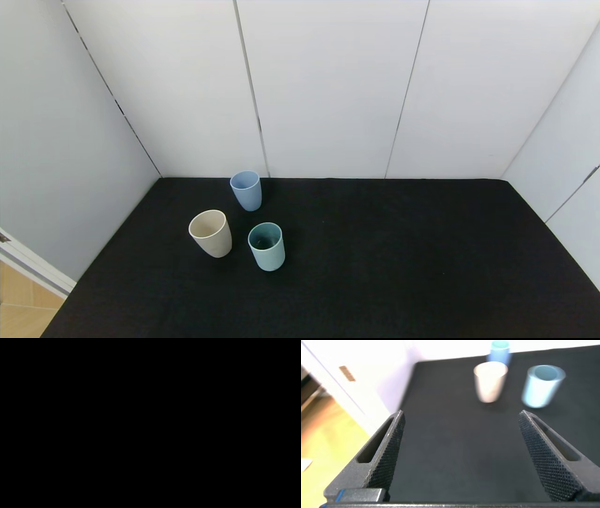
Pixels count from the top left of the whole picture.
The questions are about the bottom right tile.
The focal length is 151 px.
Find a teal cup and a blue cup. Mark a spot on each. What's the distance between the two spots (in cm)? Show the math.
Teal cup: pixel (541, 385), depth ~ 37.3 cm
Blue cup: pixel (499, 350), depth ~ 47.9 cm
Offset across the image ~ 15.4 cm
Depth offset = 47.9 - 37.3 = 10.6 cm
Distance = sqrt(offset across the image**2 + depth offset**2) = sqrt(15.4**2 + 10.6**2) = 18.7 cm
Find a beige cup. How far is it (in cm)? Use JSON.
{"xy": [490, 381], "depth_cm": 40.7}
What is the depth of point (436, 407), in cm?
50.9
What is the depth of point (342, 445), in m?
1.412
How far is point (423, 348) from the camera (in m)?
0.678
